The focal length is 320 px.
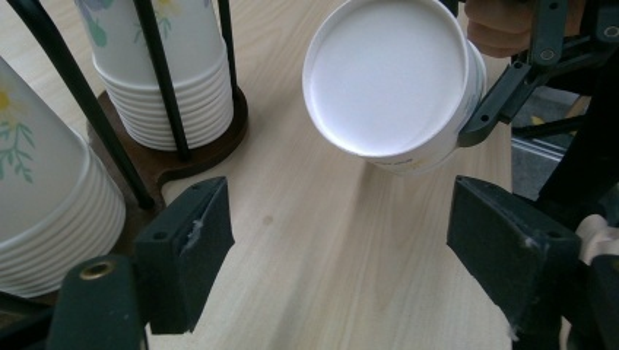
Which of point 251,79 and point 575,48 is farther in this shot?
point 251,79

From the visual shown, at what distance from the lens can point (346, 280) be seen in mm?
178

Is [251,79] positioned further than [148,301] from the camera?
Yes

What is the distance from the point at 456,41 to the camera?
0.092 m

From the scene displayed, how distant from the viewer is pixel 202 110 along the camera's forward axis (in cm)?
18.6

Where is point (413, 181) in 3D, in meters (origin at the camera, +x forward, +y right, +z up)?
(0.227, 0.076, -0.005)

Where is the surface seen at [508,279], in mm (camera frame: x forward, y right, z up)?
(71, 45, -24)

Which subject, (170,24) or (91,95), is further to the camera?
(170,24)

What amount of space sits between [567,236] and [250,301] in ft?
0.467

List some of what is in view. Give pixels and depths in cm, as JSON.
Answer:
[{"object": "stacks", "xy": [171, 72], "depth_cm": 15.8}]

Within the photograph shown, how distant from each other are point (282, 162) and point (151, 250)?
160 mm

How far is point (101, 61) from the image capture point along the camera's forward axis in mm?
158

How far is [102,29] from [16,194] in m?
0.080

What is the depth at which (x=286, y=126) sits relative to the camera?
245 millimetres

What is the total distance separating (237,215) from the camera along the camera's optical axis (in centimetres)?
19.4

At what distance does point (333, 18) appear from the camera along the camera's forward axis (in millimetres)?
105

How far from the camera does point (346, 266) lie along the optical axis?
0.601ft

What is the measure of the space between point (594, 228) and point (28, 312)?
0.398m
